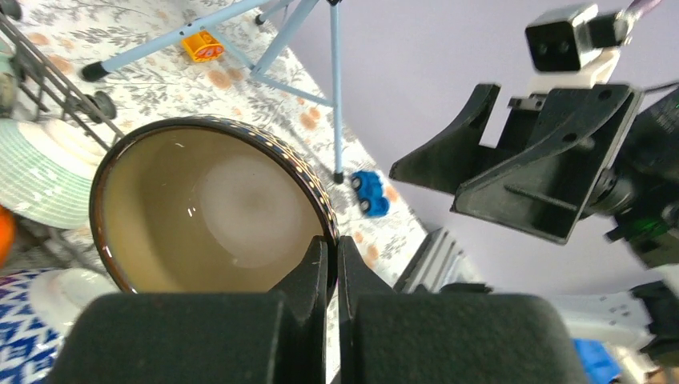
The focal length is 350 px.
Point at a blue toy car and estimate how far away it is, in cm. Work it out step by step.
Position in the image: (366, 184)
Edges: (361, 170), (379, 216)
Span in pixels = √((379 - 361)² + (216 - 170)²) = 49 px
Physical span ≈ 9.5 cm
Distance = focal length × physical span / span in pixels = 350 × 9.5 / 49 = 67.9 cm
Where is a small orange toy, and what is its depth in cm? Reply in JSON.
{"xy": [203, 48], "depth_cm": 54.1}
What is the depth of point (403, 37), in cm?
69.9
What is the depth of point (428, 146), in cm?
27.7
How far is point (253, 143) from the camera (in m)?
0.125
